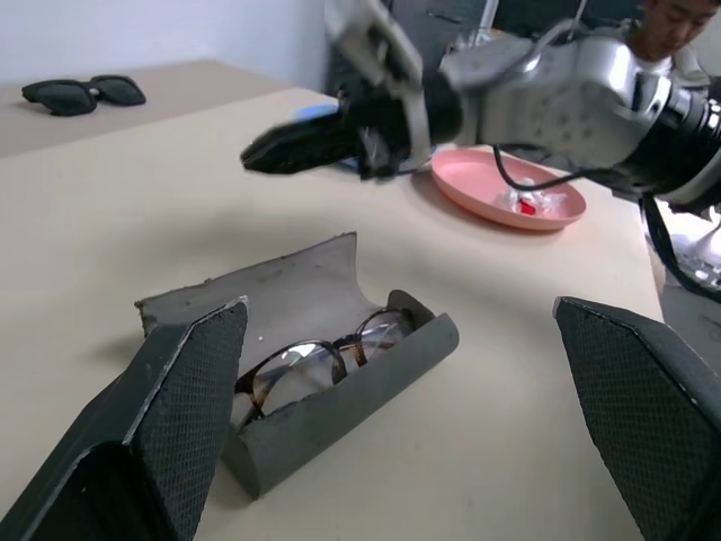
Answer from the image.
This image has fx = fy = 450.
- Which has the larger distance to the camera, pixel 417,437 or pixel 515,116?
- Pixel 515,116
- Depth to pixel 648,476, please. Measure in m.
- 0.069 metres
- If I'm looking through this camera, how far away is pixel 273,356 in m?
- 0.254 metres
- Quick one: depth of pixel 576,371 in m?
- 0.093 metres
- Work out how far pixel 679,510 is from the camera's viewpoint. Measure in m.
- 0.062 metres
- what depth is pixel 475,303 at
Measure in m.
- 0.340 metres
